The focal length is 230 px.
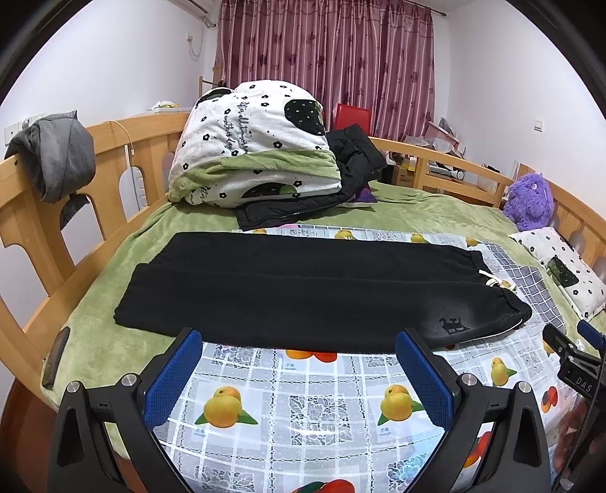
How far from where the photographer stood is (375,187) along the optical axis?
1078 millimetres

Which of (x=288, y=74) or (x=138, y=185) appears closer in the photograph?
(x=138, y=185)

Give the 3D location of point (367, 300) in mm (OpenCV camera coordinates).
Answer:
(131, 71, 430)

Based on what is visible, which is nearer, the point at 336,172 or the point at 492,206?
the point at 336,172

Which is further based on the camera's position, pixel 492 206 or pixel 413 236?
pixel 492 206

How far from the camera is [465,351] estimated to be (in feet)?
1.13

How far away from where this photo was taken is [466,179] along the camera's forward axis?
5.800 feet

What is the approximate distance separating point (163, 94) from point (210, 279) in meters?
1.68

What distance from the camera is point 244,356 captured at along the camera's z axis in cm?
34.1

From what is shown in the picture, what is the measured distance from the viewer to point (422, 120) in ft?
6.49

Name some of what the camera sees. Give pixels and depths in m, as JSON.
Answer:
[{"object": "bed", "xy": [436, 209], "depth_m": 0.943}, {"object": "black pants", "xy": [303, 288], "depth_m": 0.445}, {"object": "fruit-print cloth", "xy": [322, 387], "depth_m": 0.303}]

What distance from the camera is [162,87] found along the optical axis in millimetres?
1123

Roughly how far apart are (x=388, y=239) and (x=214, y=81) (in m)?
2.60

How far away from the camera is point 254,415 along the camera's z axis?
0.26 m

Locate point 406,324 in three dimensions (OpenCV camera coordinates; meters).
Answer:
(0.198, 0.113, 0.391)

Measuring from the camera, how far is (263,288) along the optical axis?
442 millimetres

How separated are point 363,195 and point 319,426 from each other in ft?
2.61

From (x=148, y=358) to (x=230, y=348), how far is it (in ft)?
0.48
